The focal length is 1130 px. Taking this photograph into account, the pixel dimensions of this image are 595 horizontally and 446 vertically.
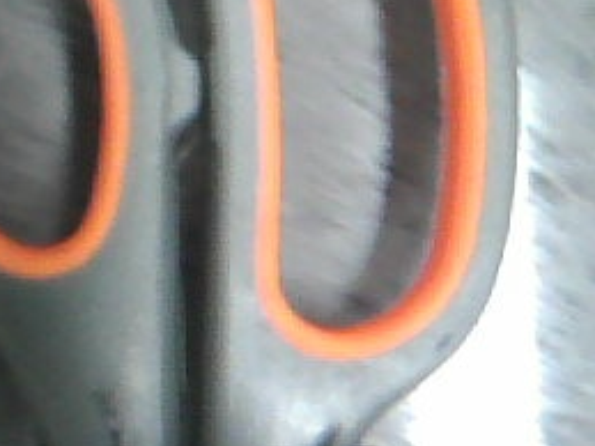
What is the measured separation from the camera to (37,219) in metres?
0.140

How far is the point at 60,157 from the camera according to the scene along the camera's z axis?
141mm

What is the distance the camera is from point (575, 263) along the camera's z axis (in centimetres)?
14.8

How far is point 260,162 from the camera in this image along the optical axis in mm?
121

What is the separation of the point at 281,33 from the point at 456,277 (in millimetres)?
42

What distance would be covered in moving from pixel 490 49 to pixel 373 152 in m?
0.024

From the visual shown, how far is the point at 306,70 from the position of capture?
0.146 m

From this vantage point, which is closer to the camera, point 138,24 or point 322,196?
point 138,24

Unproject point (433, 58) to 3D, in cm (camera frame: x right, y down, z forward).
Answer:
(1.7, -2.1, 14.6)

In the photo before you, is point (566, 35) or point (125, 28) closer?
point (125, 28)

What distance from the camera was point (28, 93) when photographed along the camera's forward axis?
14.1 cm

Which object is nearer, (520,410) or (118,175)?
(118,175)

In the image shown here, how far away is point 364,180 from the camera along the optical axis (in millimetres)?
146

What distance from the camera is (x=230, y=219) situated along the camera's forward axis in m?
0.119

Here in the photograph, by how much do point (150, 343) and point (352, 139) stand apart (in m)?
0.046

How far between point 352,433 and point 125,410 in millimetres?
24

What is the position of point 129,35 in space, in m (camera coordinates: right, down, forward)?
(-0.018, -0.020, 0.120)

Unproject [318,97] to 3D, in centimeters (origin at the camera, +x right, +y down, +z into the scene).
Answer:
(0.3, -1.6, 14.6)

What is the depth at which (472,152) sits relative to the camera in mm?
126
